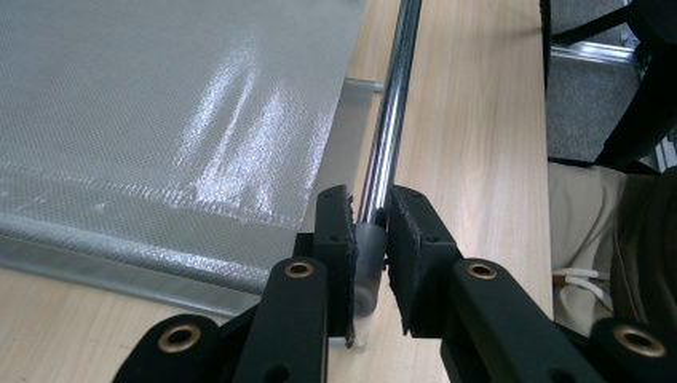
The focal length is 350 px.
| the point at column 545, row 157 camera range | 0.346 metres |
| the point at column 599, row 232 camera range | 0.387 metres |
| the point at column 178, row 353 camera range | 0.052 metres |
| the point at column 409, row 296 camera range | 0.080 metres |
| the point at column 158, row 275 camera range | 0.302 metres |
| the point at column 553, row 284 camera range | 0.381 metres |
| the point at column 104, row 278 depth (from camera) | 0.301 metres |
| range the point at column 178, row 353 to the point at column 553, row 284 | 0.428 metres |
